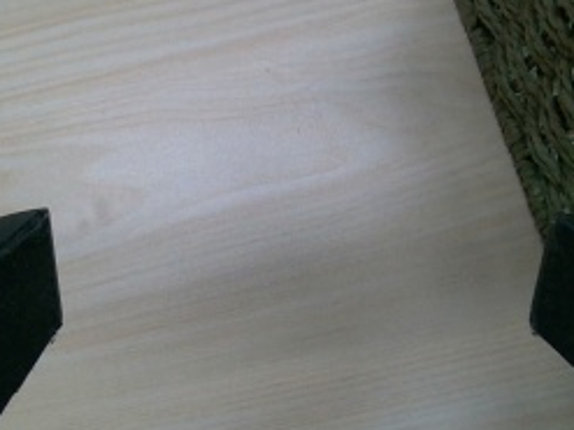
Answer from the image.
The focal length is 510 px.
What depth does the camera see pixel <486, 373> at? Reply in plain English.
Maybe 17.0 centimetres.

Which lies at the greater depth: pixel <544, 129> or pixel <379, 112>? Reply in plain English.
Pixel <379, 112> lies farther out.

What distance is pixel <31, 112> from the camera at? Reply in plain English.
19.5 centimetres from the camera.

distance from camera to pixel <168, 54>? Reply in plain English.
Approximately 20.0 centimetres.

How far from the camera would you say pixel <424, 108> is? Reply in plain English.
The depth is 19.3 centimetres.

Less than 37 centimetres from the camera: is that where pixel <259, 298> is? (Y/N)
Y

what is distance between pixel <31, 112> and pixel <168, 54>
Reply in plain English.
They're about 5.9 centimetres apart.

